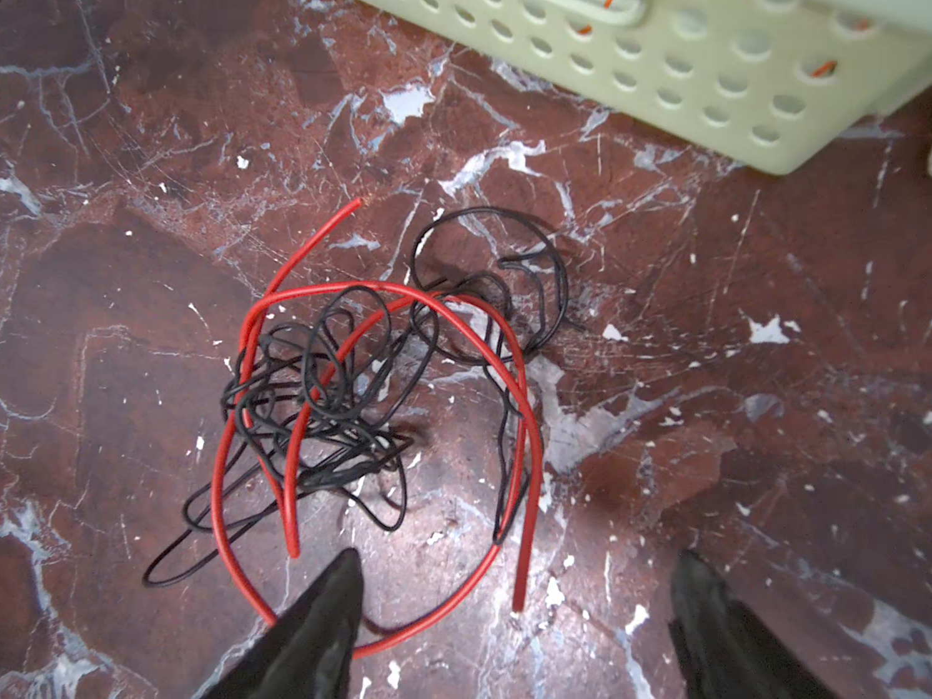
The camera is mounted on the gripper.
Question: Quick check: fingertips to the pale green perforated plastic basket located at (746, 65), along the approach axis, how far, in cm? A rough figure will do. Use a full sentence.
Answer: Ignoring sideways offset, the pale green perforated plastic basket located at (746, 65) is ahead of the fingertips along the gripper's axis by 5 cm.

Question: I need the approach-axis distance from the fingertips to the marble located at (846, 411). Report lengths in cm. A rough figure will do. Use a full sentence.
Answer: Along where the gripper points, the separation between its tips and the marble located at (846, 411) is 5 cm.

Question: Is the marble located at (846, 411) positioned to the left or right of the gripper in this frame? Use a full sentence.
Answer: The marble located at (846, 411) is positioned to the gripper's right.

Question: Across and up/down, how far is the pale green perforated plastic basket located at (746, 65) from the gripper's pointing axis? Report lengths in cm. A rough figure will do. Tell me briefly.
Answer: Shift 6 cm right and 9 cm up.

